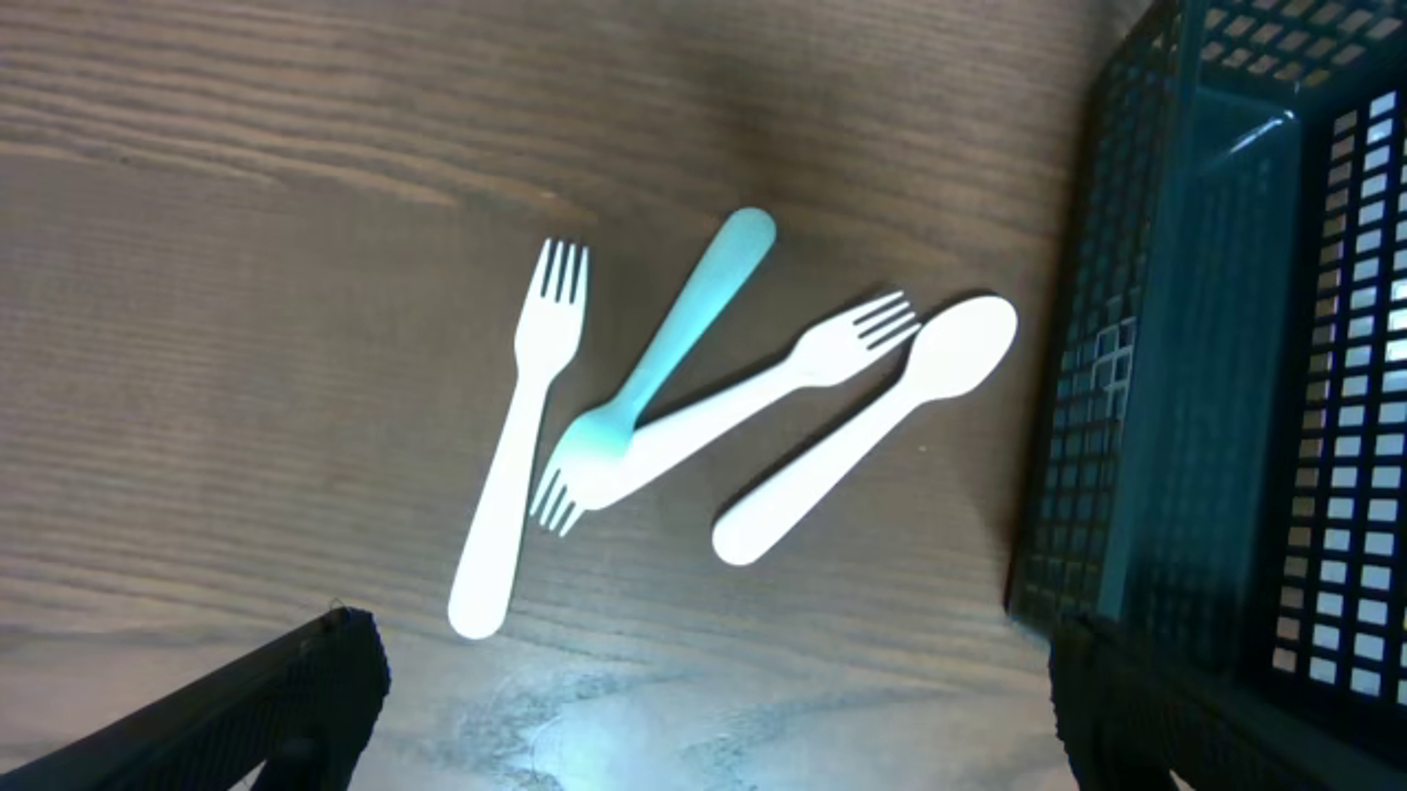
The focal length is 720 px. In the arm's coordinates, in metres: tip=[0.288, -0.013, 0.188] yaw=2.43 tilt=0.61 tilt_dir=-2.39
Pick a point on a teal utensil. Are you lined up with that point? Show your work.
Teal utensil: pixel (594, 447)
Spot straight below the gripper: (666, 553)
Error right in the image ≈ -0.030 m
Error up in the image ≈ 0.043 m
Image right, in the arm's axes = (cos(yaw), sin(yaw)) = (cos(2.43), sin(2.43)) = (-0.757, 0.653)
Image up, in the arm's axes = (-sin(yaw), cos(yaw)) = (-0.653, -0.757)
Move = error right · image right + error up · image up = -0.030 · (-0.757, 0.653) + 0.043 · (-0.653, -0.757) = (-0.005, -0.052) m
Target = tip + move = (0.288, -0.013) + (-0.005, -0.052) = (0.283, -0.065) m
Distance to move = √((-0.005)² + (-0.052)²) = 0.052 m
Lined up (within 0.02 m)? 0.052 ≥ 0.02, so no
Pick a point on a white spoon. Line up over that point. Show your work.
White spoon: pixel (964, 337)
Spot straight below the gripper: (666, 553)
Error right in the image ≈ 0.125 m
Error up in the image ≈ 0.092 m
Image right, in the arm's axes = (cos(yaw), sin(yaw)) = (cos(2.43), sin(2.43)) = (-0.757, 0.653)
Image up, in the arm's axes = (-sin(yaw), cos(yaw)) = (-0.653, -0.757)
Move = error right · image right + error up · image up = 0.125 · (-0.757, 0.653) + 0.092 · (-0.653, -0.757) = (-0.155, 0.012) m
Target = tip + move = (0.288, -0.013) + (-0.155, 0.012) = (0.133, -0.001) m
Distance to move = √((-0.155)² + 0.012²) = 0.155 m
Already lined up (within 0.02 m)? 0.155 ≥ 0.02, so no
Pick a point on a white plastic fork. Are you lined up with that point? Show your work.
White plastic fork: pixel (555, 308)
Spot straight below the gripper: (666, 553)
Error right in the image ≈ -0.049 m
Error up in the image ≈ 0.100 m
Image right, in the arm's axes = (cos(yaw), sin(yaw)) = (cos(2.43), sin(2.43)) = (-0.757, 0.653)
Image up, in the arm's axes = (-sin(yaw), cos(yaw)) = (-0.653, -0.757)
Move = error right · image right + error up · image up = -0.049 · (-0.757, 0.653) + 0.100 · (-0.653, -0.757) = (-0.028, -0.108) m
Target = tip + move = (0.288, -0.013) + (-0.028, -0.108) = (0.260, -0.121) m
Distance to move = √((-0.028)² + (-0.108)²) = 0.112 m
Lined up (within 0.02 m)? 0.112 ≥ 0.02, so no
